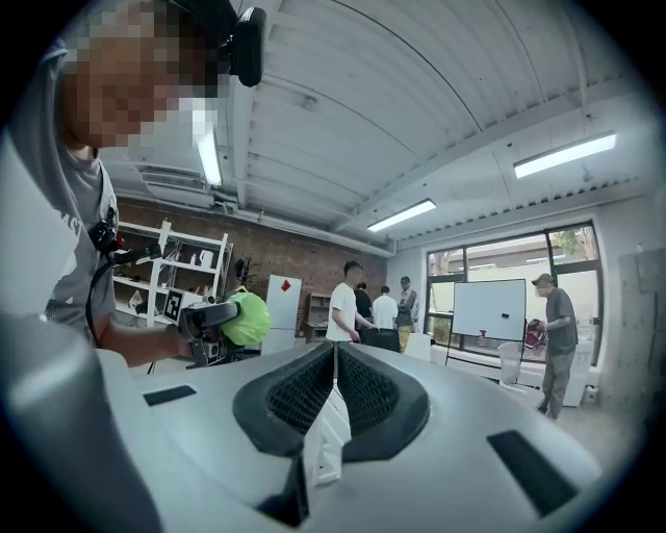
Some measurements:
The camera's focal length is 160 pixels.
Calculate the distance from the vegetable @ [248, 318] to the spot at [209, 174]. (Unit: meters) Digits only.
2.14
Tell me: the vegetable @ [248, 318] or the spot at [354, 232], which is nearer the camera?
vegetable @ [248, 318]
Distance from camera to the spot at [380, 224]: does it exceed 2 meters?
yes
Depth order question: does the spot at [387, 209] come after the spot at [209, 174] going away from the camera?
yes
